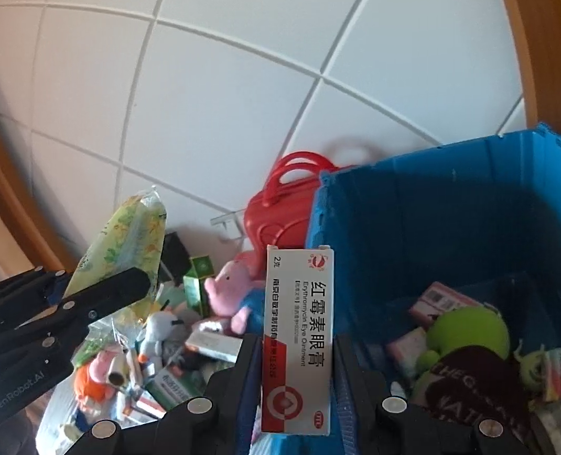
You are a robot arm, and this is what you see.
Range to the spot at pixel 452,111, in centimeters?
61.9
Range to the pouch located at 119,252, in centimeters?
15.5
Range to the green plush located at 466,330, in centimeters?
37.7
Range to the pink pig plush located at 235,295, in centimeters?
63.5
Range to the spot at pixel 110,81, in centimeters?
71.0
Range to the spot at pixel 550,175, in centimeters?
37.5
